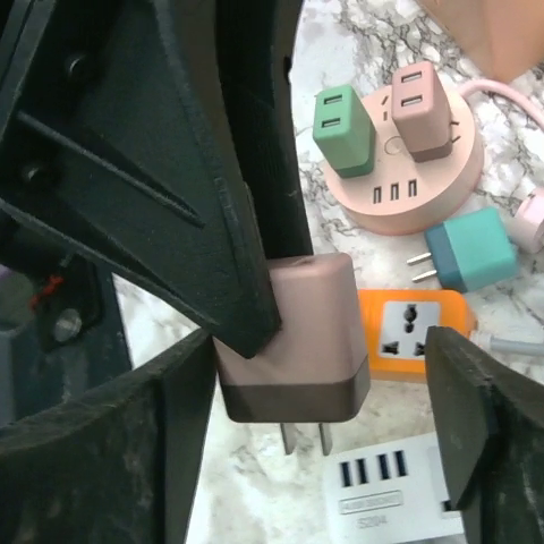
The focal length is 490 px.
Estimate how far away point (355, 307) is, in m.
0.14
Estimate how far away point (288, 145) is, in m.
0.15
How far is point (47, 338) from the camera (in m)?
0.44
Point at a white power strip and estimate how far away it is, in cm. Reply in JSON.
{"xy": [383, 481], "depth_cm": 25.4}
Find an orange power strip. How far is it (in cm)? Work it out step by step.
Position in the image: (400, 311)
Opposite edges: (417, 290), (417, 382)
Size in the image = 382 - 290 = 92 px
Actual size ≈ 5.2 cm
Depth = focal length · actual size / size in the image = 490 · 5.2 / 92 = 27.7 cm
